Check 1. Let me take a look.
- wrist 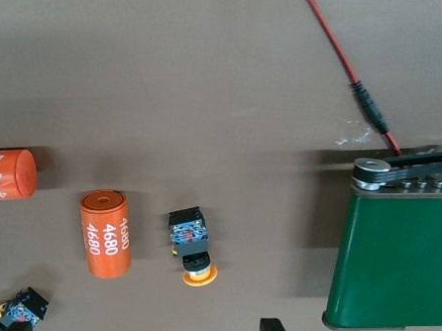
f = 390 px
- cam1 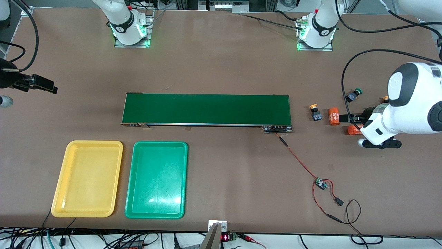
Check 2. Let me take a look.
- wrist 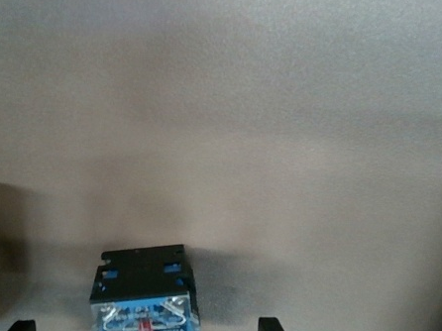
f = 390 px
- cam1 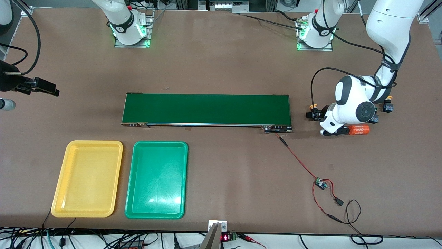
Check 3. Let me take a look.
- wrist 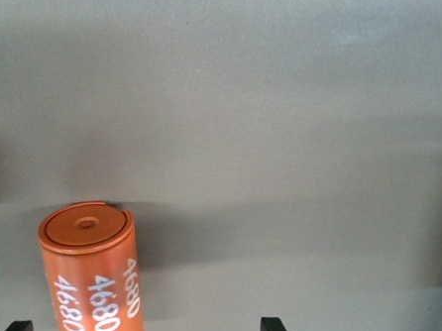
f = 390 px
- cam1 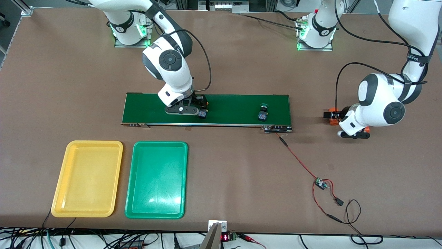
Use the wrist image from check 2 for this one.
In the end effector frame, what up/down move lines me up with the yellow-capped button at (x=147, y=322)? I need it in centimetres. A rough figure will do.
2 cm up
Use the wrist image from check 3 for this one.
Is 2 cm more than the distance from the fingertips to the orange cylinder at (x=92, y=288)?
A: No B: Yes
A: No
